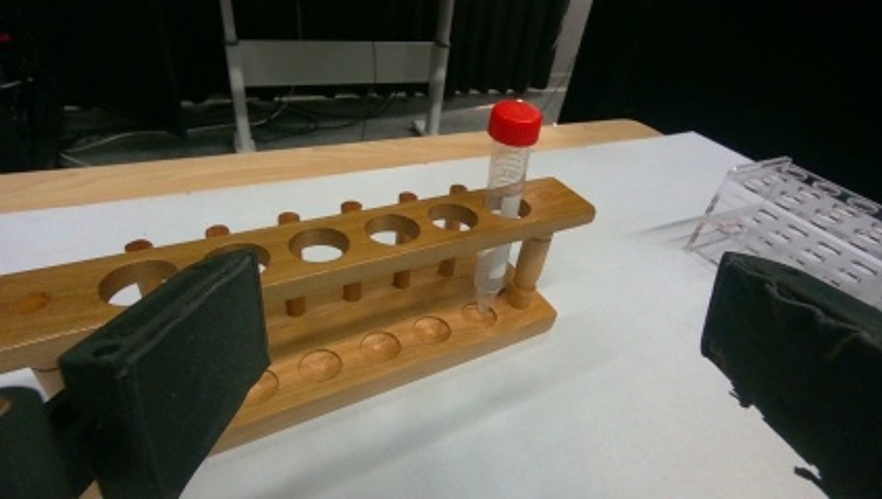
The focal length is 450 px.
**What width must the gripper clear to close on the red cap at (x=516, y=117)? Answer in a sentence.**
The red cap at (x=516, y=117) is approximately 0.8 inches in width.

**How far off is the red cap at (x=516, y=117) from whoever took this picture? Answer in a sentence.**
The photo places the red cap at (x=516, y=117) at a depth of 7.0 inches.

